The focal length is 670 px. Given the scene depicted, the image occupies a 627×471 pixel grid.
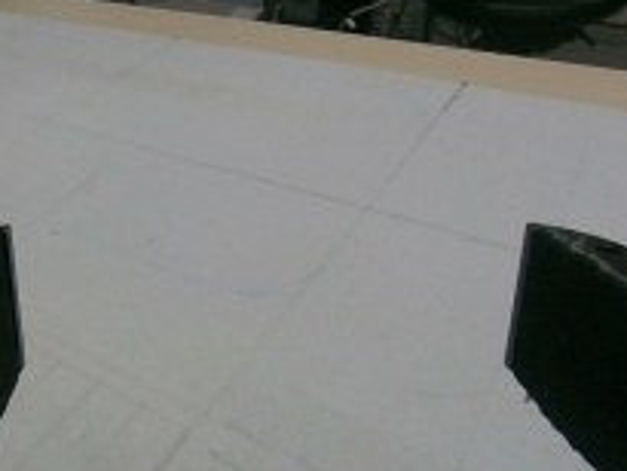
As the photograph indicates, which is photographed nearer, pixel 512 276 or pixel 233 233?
pixel 512 276

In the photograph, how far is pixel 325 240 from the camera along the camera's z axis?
28.1 centimetres

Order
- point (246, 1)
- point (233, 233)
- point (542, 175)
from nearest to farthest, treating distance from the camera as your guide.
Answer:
point (233, 233) < point (542, 175) < point (246, 1)

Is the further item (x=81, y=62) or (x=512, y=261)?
(x=81, y=62)

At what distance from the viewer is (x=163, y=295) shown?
0.840 feet

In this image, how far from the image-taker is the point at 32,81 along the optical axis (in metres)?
0.42

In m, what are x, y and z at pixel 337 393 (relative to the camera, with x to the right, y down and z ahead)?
(0.007, 0.051, 0.220)

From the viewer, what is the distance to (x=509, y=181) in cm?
31.0

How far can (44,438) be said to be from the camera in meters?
0.20

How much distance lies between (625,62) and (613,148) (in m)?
1.68

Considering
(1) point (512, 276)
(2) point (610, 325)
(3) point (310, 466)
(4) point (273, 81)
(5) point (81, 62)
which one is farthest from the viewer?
(5) point (81, 62)

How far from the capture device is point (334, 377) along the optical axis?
22.5 cm

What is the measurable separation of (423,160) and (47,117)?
217 millimetres

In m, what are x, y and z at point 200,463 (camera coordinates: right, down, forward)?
(-0.034, 0.069, 0.198)

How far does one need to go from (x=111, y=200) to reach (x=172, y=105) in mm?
96

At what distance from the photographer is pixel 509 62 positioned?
15.90 inches

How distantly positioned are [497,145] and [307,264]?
0.12 metres

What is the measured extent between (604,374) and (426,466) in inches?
4.82

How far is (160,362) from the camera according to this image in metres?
0.23

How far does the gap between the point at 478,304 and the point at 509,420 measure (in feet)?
0.16

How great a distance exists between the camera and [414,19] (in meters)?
1.77

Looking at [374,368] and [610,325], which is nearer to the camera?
[610,325]

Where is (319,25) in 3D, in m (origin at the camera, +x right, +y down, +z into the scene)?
(0.009, -0.535, 1.726)
